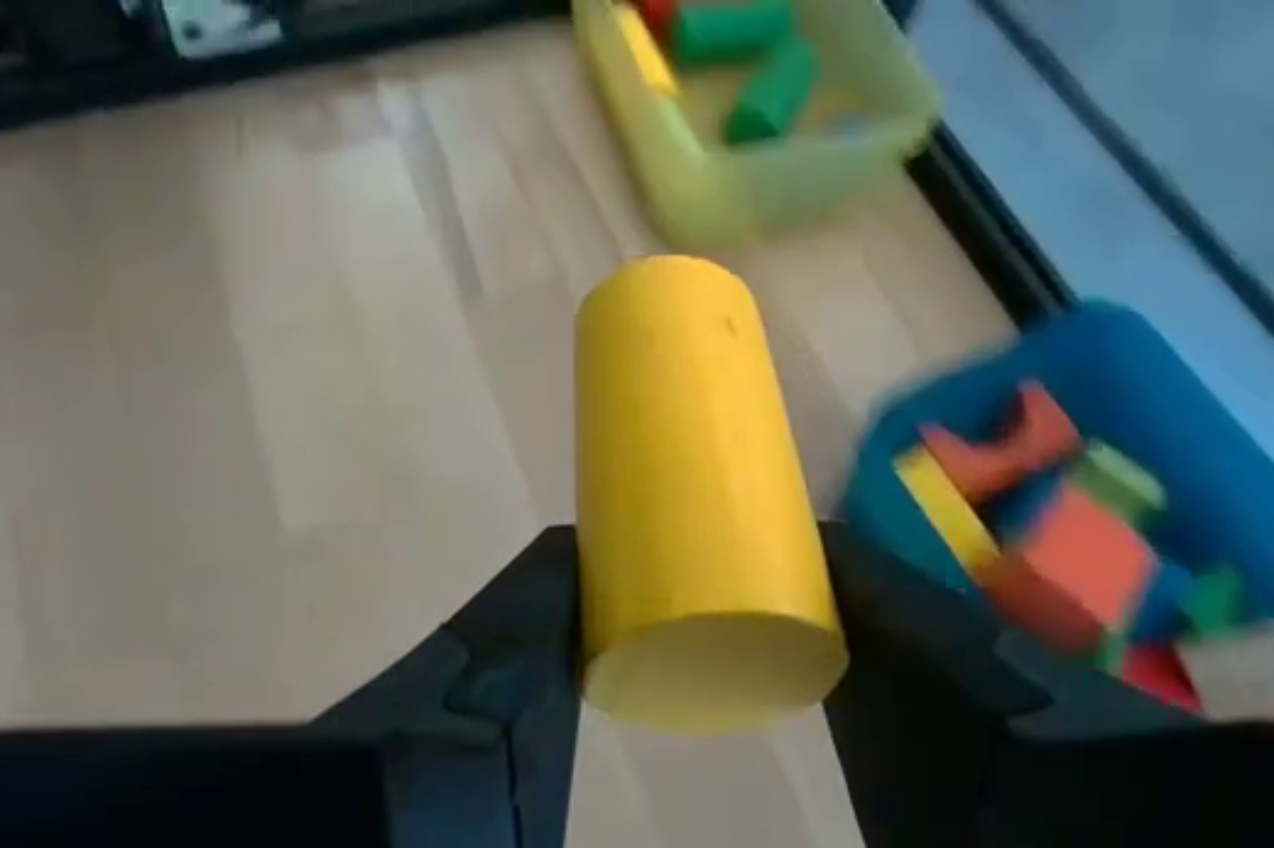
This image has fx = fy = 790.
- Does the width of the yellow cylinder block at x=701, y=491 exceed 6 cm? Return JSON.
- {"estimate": false}
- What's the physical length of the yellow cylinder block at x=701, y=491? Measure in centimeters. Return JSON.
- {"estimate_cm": 6}
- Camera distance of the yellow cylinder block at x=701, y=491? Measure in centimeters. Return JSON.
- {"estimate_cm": 9}
